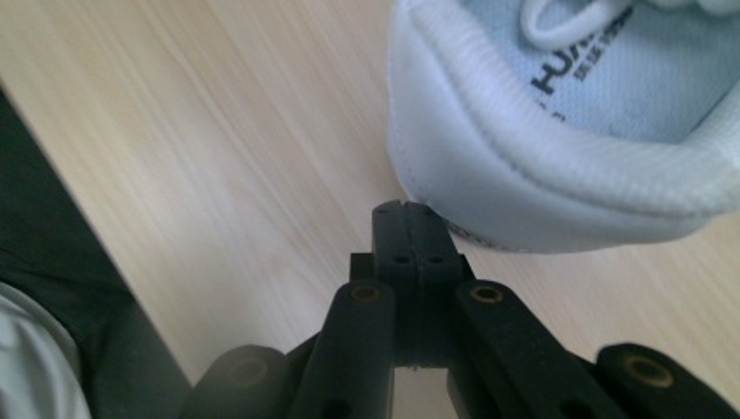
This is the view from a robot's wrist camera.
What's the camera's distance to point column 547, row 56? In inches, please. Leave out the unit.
5.8

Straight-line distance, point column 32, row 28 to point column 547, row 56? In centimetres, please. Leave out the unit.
24.3

